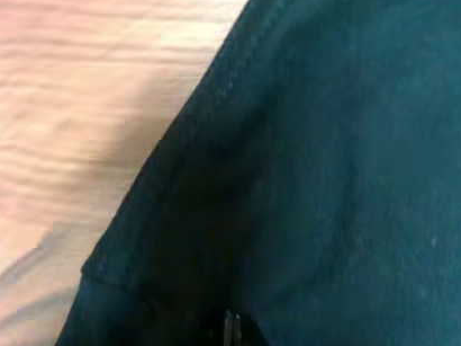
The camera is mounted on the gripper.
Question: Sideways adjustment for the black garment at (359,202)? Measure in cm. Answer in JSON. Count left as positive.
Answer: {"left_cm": -4}

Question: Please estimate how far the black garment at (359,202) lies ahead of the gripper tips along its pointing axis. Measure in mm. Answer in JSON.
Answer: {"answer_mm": 27}

